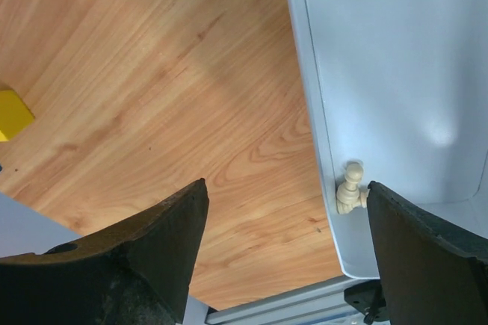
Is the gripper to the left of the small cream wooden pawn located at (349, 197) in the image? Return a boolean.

True

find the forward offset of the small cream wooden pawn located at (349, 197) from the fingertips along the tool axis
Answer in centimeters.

About 3.5 centimeters

